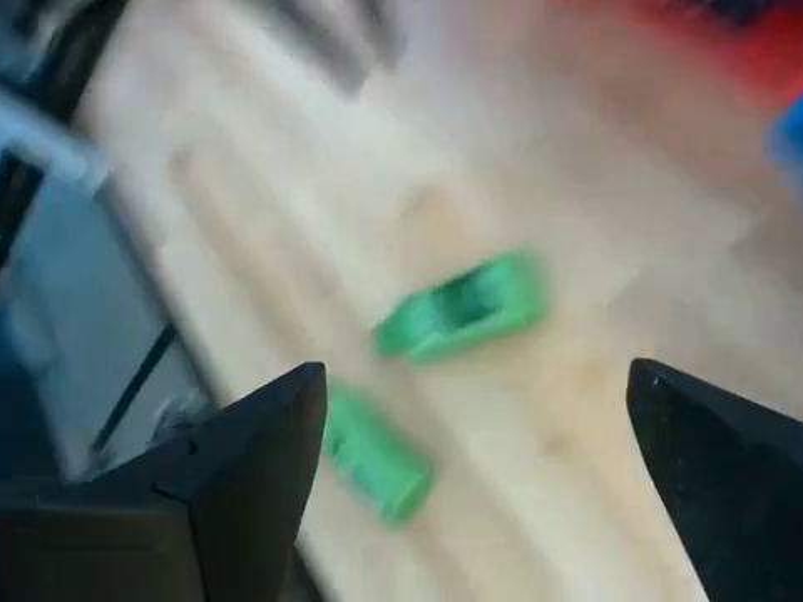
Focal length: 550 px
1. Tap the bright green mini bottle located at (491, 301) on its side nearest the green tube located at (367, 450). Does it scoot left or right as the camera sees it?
right
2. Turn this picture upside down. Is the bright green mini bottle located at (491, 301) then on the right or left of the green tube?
left
